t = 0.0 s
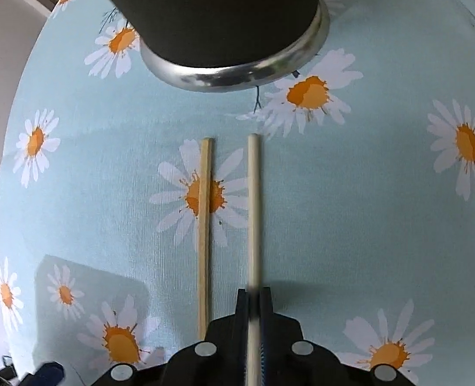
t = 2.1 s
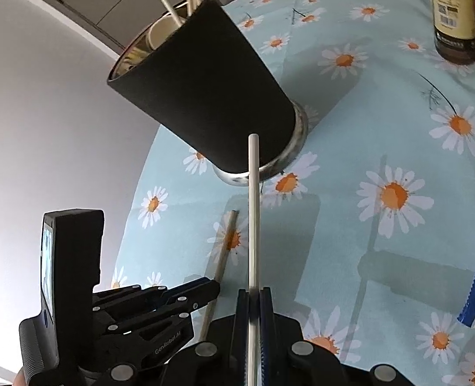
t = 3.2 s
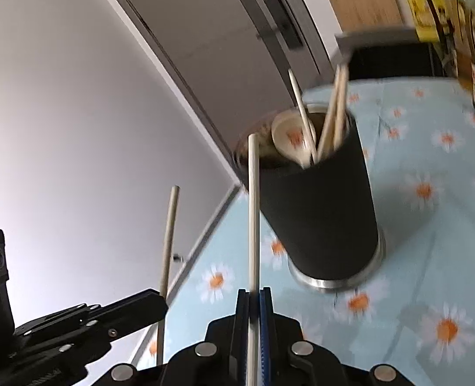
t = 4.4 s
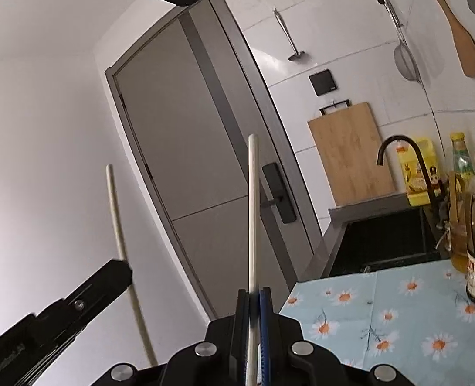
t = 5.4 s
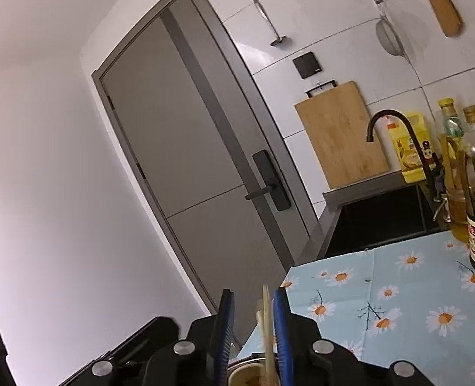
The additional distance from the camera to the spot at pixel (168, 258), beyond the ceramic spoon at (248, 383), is 146.8 cm.
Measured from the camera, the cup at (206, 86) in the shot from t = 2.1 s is 18.2 cm away.
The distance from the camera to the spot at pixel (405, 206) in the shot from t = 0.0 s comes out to 11.6 cm.
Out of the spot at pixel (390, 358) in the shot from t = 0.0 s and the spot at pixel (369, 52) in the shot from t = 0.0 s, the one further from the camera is the spot at pixel (369, 52) in the shot from t = 0.0 s.
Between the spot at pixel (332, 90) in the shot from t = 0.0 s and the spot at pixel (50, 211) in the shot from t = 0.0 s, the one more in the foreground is the spot at pixel (332, 90) in the shot from t = 0.0 s.
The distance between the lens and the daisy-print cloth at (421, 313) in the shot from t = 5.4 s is 29.9 cm.
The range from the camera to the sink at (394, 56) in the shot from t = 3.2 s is 77.6 cm.
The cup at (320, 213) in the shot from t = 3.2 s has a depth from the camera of 19.6 cm.
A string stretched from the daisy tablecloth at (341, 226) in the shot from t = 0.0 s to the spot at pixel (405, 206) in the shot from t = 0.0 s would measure 3.7 cm.
